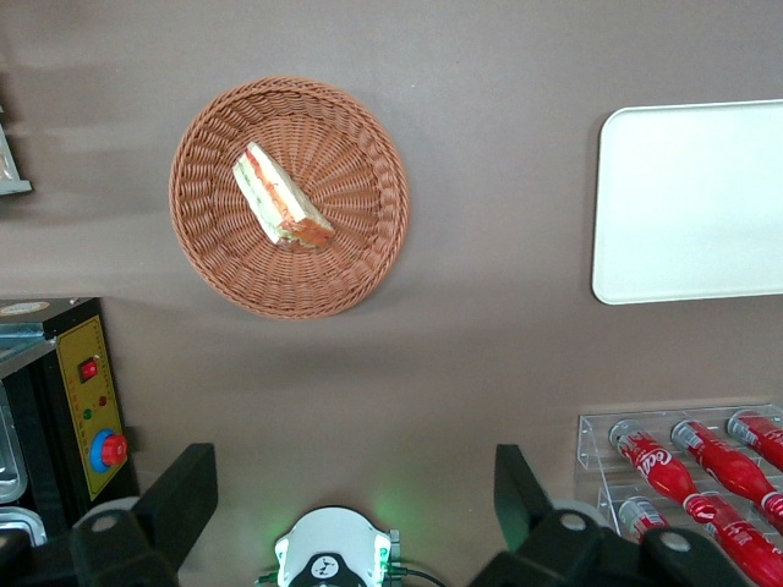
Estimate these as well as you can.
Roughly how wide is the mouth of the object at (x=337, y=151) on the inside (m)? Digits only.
0.274
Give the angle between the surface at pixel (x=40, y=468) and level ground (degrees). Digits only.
2
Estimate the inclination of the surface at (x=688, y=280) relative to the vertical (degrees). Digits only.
89
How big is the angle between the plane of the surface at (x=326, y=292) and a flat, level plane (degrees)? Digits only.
50
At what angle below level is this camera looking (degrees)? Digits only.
75
